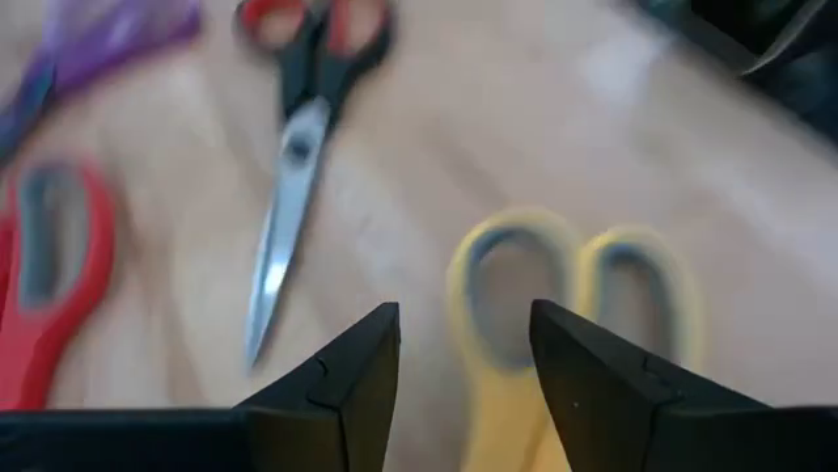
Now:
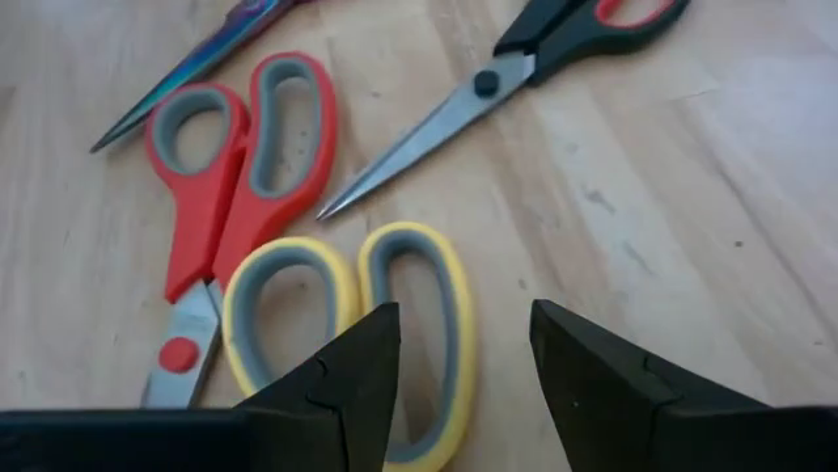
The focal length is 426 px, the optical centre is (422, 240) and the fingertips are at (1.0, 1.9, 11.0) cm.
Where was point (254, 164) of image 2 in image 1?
[21, 282]
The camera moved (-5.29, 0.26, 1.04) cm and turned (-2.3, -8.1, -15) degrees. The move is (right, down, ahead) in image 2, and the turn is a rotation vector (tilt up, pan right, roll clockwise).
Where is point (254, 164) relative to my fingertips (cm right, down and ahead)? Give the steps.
In image 1: (21, 282)
Lens distortion: small
Corrected for the turn = (21, 282) rotated by (2.3, 8.1, 15) degrees = (125, 175)
Disparity in x = 125 - 254 = -129 px
Pixels from centre = 125 - 422 = -297 px
Depth = (focal length × move right - pixels from centre × move ahead) / disparity = (426 × (-5.29) - (-297) × 1.04) / (-129) = (-2253.54 - (-308.88)) / (-129) = -1944.66 / (-129) = 15.1 cm
Right of the camera = (x - centre x) × depth / focal length = (254 - 422) × 15.1 / 426 = -6.0 cm
Down from the camera = (y - centre y) × depth / focal length = (164 - 240) × 15.1 / 426 = -2.7 cm
From the fingertips = (right, down, depth) - fingertips = (-6.0, -2.7, 15.1) - (1.0, 1.9, 11.0) = (-7.0, -4.6, 4.1) cm
Between the fingers? no
